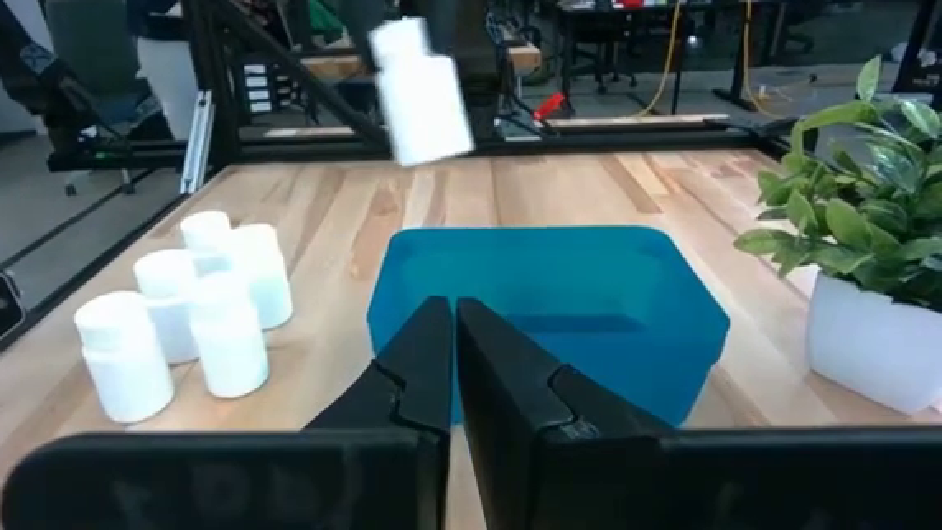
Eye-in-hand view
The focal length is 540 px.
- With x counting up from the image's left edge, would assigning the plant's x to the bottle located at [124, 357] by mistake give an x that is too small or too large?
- too large
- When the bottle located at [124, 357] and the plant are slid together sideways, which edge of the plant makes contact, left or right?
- left
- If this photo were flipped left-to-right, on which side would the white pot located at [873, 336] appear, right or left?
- left
